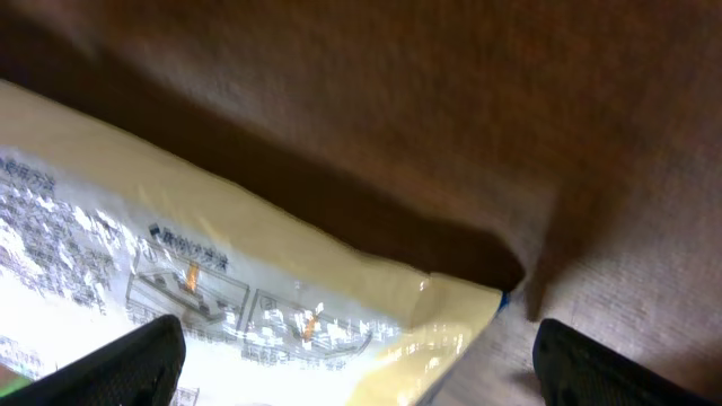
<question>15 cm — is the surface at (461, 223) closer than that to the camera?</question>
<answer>yep</answer>
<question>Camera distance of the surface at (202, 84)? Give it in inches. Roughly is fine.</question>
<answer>Measured from the camera, the surface at (202, 84) is 4 in away.</answer>
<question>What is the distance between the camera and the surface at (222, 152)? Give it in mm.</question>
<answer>The surface at (222, 152) has a depth from the camera of 109 mm.</answer>
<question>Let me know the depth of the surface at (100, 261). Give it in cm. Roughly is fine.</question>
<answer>The estimated depth of the surface at (100, 261) from the camera is 10 cm.</answer>
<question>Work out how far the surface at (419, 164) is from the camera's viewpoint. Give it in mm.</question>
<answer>Measured from the camera, the surface at (419, 164) is 93 mm away.</answer>
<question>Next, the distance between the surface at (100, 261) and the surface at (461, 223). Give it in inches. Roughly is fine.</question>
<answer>The surface at (100, 261) and the surface at (461, 223) sit about 4 in from each other.</answer>
